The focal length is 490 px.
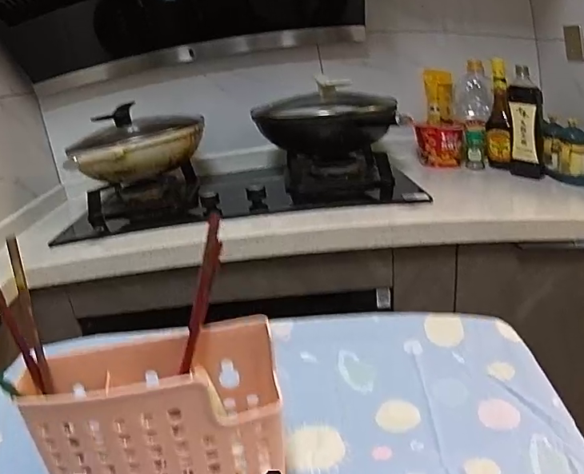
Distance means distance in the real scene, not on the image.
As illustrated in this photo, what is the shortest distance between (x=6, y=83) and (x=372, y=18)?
96.9 centimetres

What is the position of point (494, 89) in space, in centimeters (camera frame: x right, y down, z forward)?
(52.2, -39.6, 116.0)

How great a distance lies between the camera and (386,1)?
4.107 ft

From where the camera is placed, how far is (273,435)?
0.332m

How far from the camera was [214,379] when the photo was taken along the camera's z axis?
367mm

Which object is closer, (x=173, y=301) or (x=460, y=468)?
(x=460, y=468)

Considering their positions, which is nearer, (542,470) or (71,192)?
(542,470)

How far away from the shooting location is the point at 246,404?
37.6 centimetres

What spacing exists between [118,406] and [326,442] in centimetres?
21.7

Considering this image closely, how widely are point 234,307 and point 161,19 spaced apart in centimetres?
76.0

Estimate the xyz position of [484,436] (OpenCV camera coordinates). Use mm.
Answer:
(191, 172, 420)

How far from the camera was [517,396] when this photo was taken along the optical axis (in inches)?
18.65

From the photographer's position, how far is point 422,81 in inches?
52.01

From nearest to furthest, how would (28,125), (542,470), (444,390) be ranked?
(542,470) → (444,390) → (28,125)

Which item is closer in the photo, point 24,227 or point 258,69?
point 24,227

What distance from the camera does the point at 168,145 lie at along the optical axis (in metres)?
1.010

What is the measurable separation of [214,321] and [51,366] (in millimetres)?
554

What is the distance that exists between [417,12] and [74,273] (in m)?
1.116

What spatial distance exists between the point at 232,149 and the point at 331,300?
2.119ft

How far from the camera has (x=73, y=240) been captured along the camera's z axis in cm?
92.1

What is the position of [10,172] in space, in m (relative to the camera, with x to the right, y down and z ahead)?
(-0.669, -0.193, 1.077)

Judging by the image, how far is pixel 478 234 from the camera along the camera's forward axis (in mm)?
830

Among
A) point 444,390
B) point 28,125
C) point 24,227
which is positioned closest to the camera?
point 444,390
